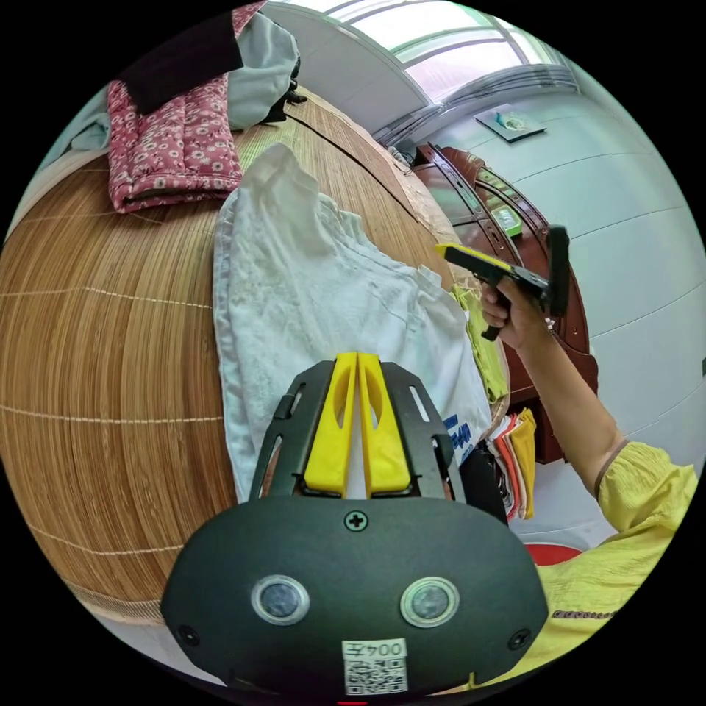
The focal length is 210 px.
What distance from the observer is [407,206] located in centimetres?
76.4

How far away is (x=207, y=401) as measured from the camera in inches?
4.44

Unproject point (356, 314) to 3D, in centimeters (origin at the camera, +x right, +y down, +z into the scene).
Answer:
(0.1, -5.5, 24.8)

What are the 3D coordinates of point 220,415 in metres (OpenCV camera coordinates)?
(-0.088, 0.036, 0.116)

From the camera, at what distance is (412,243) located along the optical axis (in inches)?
22.83

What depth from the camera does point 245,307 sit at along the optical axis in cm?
14.1

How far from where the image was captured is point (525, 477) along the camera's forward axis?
0.639 metres

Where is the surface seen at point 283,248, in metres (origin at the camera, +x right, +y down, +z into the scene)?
(-0.070, -0.109, 0.180)

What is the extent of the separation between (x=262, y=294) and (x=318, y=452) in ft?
0.449

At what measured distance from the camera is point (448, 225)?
1.063m

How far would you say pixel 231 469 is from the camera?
10.8 cm

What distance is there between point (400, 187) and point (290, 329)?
45.63 inches

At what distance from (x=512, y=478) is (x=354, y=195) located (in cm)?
115.9

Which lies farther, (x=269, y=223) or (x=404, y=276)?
(x=404, y=276)

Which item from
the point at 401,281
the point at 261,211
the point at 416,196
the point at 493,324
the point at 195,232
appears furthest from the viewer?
the point at 416,196

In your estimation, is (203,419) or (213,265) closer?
(203,419)

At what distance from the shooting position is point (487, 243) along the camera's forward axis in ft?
3.289

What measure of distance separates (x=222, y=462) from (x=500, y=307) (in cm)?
32.6

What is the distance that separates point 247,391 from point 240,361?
2.2cm

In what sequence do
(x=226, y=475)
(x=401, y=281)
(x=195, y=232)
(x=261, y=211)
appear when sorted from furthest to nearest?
(x=401, y=281) → (x=261, y=211) → (x=195, y=232) → (x=226, y=475)

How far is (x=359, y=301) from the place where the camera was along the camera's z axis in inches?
10.31

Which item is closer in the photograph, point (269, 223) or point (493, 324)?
point (269, 223)
